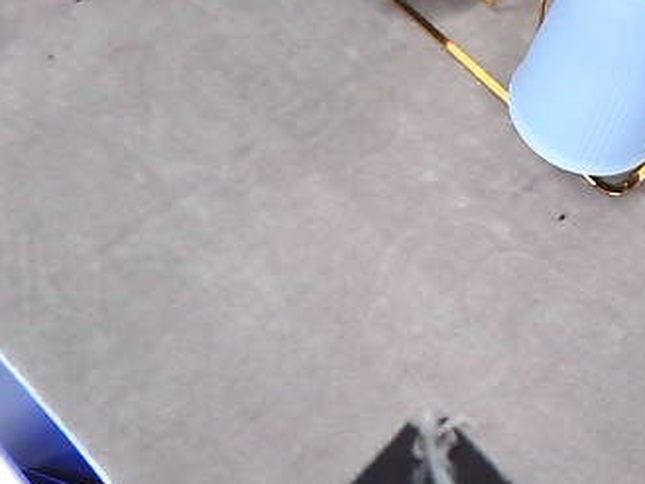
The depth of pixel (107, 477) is 0.414 metres.
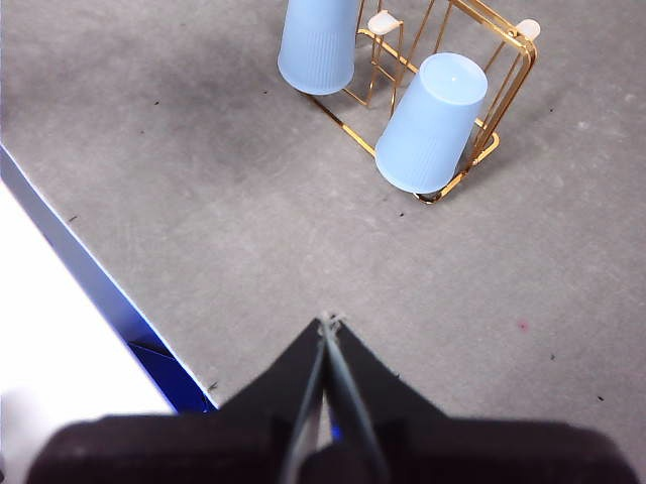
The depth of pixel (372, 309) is 0.434 metres.
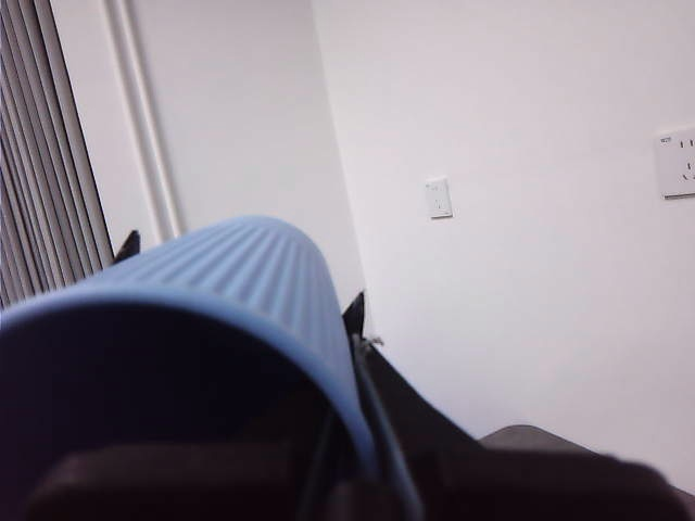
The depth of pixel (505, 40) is 0.825 metres.
